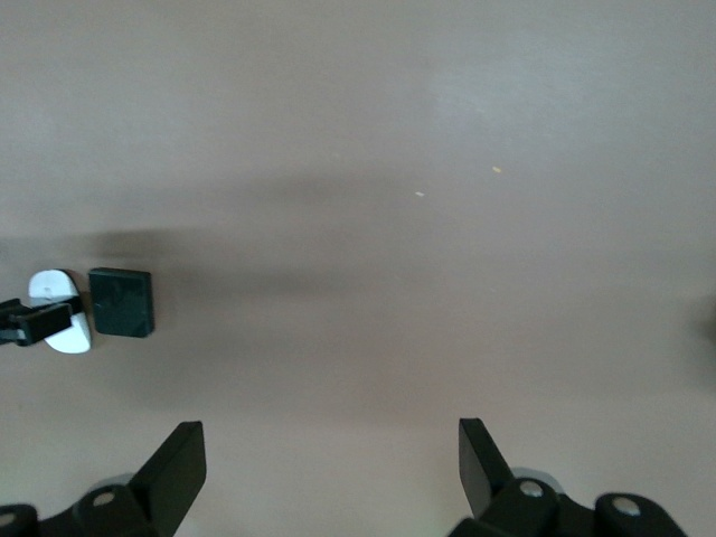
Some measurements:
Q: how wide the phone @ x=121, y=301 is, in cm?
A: 8
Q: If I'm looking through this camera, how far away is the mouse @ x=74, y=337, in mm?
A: 550
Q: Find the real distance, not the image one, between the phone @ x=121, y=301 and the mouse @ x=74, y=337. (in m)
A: 0.09
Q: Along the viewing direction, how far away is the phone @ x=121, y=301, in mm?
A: 525
